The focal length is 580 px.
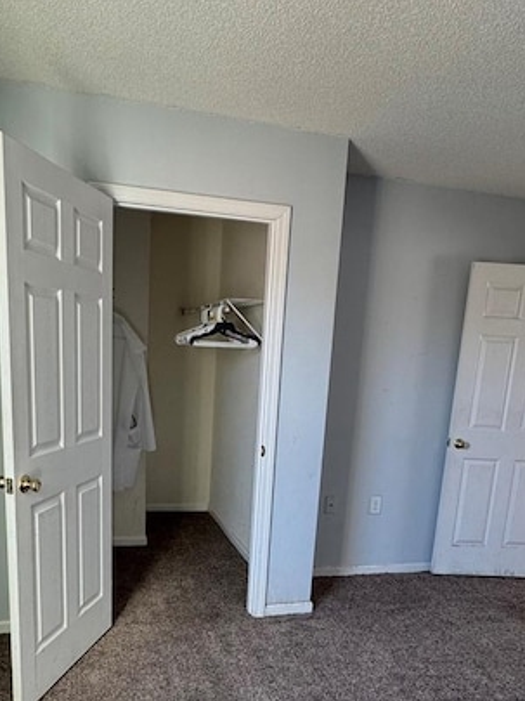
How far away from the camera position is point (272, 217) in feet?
9.42

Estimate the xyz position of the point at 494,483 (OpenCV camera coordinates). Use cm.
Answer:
(150, 89, 370)

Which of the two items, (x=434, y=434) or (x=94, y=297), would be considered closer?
(x=94, y=297)

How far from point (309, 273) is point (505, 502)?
2.08 meters

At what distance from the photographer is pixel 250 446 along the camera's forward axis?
390cm

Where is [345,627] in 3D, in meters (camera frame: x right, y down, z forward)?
(0.44, 1.46, 2.79)

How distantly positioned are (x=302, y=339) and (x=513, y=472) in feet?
6.04

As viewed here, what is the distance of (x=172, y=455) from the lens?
16.0ft

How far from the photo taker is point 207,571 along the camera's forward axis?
3.47m

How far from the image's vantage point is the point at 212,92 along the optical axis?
258 centimetres

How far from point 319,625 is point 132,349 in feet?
6.93

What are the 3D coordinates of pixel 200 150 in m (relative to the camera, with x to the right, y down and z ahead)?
(-0.28, -0.81, 2.79)

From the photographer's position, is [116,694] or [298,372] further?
[298,372]

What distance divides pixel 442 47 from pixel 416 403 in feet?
6.82

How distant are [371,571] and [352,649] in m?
1.10

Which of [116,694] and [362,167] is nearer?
[116,694]

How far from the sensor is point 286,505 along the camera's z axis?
9.55ft

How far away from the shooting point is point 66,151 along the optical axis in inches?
104

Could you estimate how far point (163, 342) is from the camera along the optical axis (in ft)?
16.1

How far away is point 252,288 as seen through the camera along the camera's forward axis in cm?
406

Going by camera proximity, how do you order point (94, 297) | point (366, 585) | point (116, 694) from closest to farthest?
point (116, 694), point (94, 297), point (366, 585)

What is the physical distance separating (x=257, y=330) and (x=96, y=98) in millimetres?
1739

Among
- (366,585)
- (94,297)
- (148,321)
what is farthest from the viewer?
(148,321)
